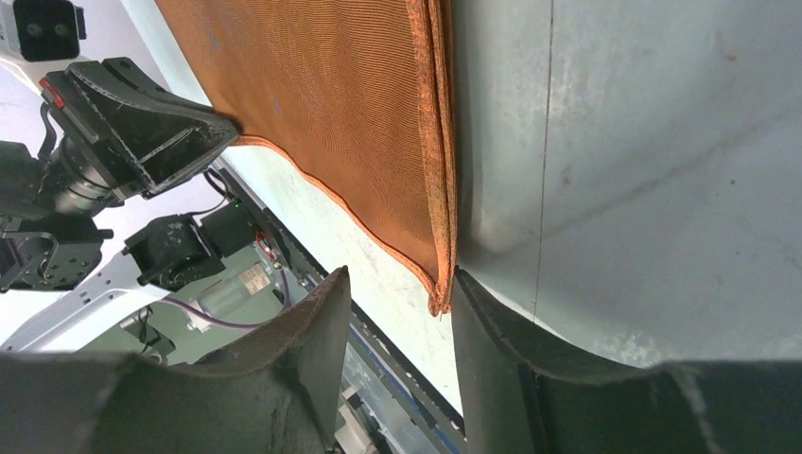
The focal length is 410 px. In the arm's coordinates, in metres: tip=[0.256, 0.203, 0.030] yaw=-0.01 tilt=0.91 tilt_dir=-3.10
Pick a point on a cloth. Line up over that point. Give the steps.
Cloth: at (324, 71)
Spot straight below the gripper: (431, 251)
Error right in the image ≈ -0.060 m
Error up in the image ≈ 0.046 m
Image right, in the arm's axes = (cos(yaw), sin(yaw)) = (cos(-0.01), sin(-0.01)) = (1.000, -0.010)
Image up, in the arm's axes = (-sin(yaw), cos(yaw)) = (0.010, 1.000)
Move = error right × image right + error up × image up = -0.060 × (1.000, -0.010) + 0.046 × (0.010, 1.000) = (-0.060, 0.047) m
New position = tip + move = (0.256, 0.203) + (-0.060, 0.047) = (0.196, 0.250) m
Distance to move = √((-0.060)² + 0.047²) = 0.076 m
Lined up already (within 0.02 m)? 0.076 ≥ 0.02, so no
